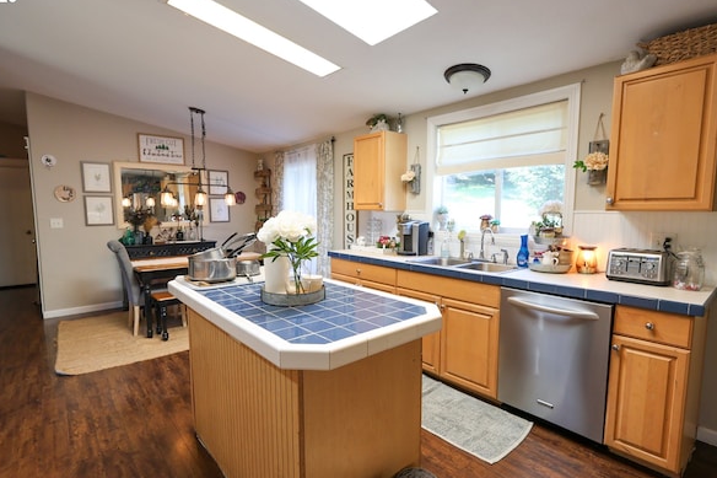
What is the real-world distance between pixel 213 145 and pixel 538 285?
5.26 meters

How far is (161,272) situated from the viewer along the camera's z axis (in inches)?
148

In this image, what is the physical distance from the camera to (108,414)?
2.32m

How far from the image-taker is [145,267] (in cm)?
364

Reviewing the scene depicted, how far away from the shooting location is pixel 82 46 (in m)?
3.02

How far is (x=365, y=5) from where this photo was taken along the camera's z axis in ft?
6.81

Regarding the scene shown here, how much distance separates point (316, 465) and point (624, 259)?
1.93 meters

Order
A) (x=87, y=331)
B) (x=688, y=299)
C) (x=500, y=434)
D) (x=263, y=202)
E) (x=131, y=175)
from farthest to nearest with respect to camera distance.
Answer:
(x=263, y=202), (x=131, y=175), (x=87, y=331), (x=500, y=434), (x=688, y=299)

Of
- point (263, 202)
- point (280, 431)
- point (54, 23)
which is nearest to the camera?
point (280, 431)

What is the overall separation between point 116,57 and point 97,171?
86.4 inches

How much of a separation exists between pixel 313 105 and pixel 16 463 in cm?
334

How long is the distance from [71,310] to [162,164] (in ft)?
7.47

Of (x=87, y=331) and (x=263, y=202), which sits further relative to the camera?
(x=263, y=202)

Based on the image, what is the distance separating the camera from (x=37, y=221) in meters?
4.33

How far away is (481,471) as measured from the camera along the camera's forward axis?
179cm

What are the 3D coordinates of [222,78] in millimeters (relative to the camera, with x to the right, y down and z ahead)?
(-1212, -1428, 3241)

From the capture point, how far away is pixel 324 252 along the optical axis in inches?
187

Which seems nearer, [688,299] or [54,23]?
[688,299]

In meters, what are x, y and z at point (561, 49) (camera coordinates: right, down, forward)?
(1.22, -1.13, 2.22)

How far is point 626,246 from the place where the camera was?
7.45 ft

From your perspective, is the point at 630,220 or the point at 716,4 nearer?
the point at 716,4

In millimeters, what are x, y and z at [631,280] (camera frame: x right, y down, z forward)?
(1499, 233, 2001)

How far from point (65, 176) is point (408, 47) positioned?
180 inches
